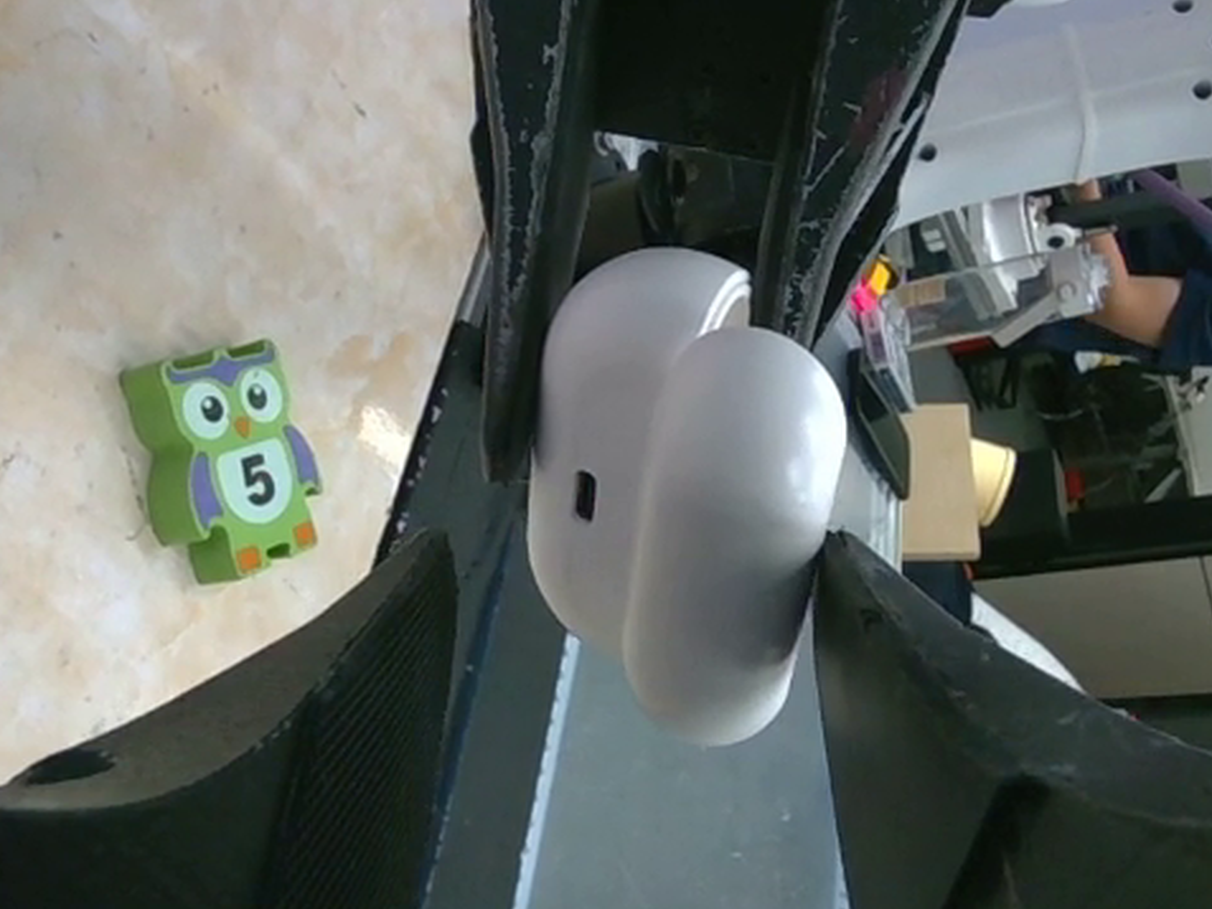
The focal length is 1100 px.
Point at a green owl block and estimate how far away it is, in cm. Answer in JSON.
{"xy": [232, 478], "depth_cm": 33.5}
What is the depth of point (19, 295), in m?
0.303
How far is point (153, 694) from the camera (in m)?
0.319
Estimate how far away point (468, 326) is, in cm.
48.5
